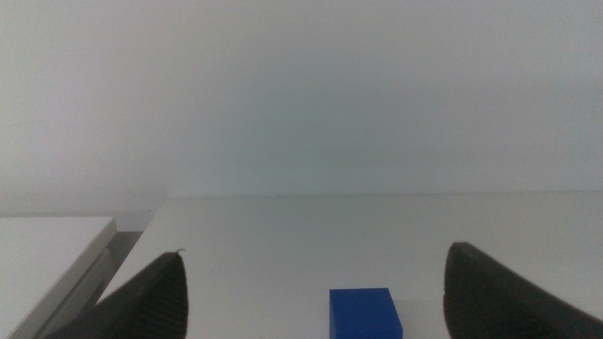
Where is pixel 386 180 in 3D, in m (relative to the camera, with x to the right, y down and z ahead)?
(0.129, 0.016, 0.646)

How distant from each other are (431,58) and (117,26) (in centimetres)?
41.9

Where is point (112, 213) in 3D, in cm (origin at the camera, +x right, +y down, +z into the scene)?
(-29.5, 6.8, 67.1)

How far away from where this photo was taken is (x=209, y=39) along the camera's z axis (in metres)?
0.570

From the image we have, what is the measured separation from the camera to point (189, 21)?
562 mm

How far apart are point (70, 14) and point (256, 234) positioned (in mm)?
377

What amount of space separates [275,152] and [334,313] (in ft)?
1.078

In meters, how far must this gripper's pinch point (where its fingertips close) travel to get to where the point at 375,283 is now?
0.355

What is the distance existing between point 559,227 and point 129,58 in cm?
60.9

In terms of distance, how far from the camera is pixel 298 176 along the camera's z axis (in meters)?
0.644

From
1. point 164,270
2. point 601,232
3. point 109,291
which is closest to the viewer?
point 164,270

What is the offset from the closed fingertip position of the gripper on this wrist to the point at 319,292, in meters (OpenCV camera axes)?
(0.015, 0.096, 0.323)

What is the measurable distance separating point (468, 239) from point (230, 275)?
29.4 cm

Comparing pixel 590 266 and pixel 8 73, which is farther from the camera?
pixel 8 73

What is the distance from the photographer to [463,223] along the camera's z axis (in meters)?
0.568

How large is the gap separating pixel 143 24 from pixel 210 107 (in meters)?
0.137

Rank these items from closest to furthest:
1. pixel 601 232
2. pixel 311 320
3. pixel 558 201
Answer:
pixel 311 320
pixel 601 232
pixel 558 201

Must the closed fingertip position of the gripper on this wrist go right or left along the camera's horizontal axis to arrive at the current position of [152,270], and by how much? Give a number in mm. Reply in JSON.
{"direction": "left", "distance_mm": 40}

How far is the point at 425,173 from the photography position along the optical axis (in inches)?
25.26

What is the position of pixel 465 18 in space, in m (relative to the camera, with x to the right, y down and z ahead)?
(0.214, -0.197, 0.559)

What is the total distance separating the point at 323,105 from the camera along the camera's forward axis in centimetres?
60.3

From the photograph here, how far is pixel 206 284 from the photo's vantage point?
45.7 cm

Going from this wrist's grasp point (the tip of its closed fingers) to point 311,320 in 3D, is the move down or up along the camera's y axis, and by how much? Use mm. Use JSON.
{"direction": "down", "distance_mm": 112}

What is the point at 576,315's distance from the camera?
78 mm

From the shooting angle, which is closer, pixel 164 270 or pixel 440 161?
pixel 164 270

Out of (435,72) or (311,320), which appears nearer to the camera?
(311,320)

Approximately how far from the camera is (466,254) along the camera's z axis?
106 mm
